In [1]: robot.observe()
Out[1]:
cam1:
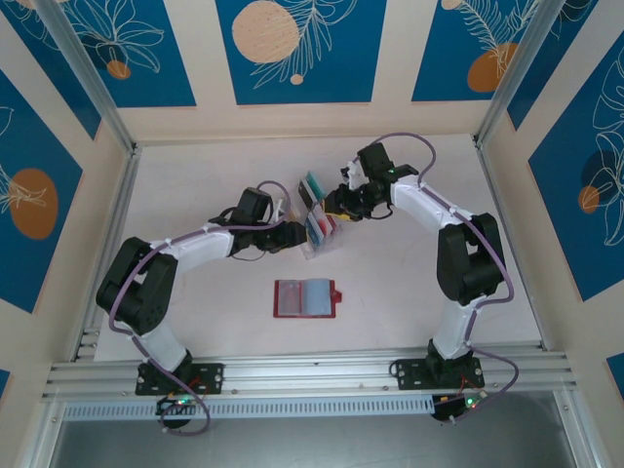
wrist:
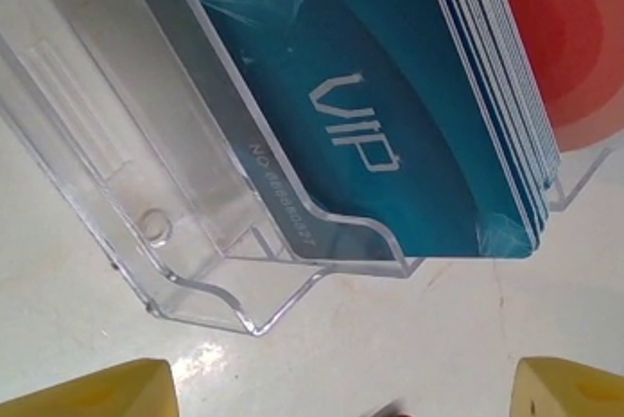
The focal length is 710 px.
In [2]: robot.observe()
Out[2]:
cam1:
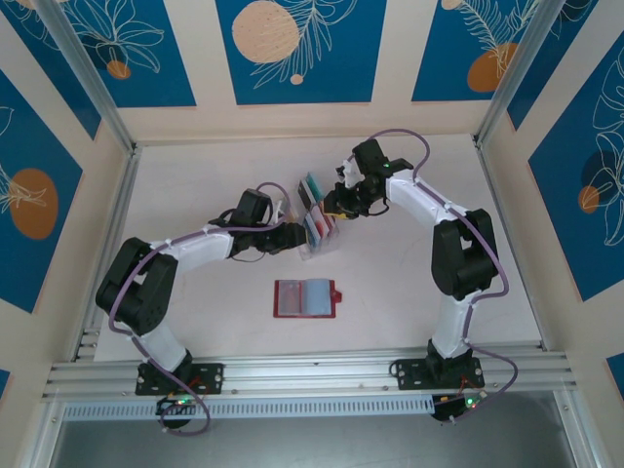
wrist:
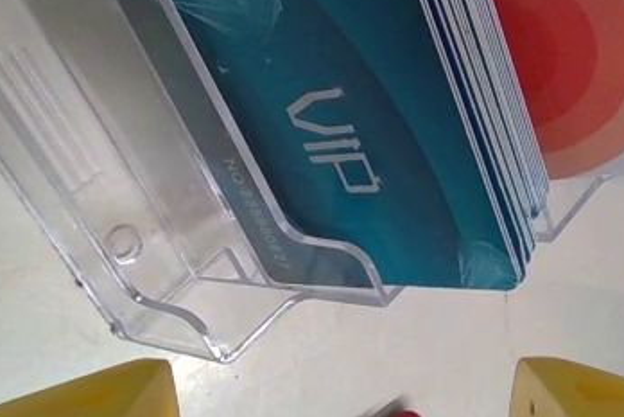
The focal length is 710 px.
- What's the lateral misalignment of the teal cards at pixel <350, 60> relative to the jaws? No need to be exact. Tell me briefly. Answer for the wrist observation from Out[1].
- 1 millimeter right to line up with the teal cards at pixel <350, 60>.
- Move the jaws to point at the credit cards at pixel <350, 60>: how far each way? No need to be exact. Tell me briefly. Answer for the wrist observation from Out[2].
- Shift it 1 millimeter right and 35 millimeters up.
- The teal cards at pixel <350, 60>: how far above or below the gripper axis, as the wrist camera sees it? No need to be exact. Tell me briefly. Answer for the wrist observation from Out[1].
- Around 33 millimeters up, I think.
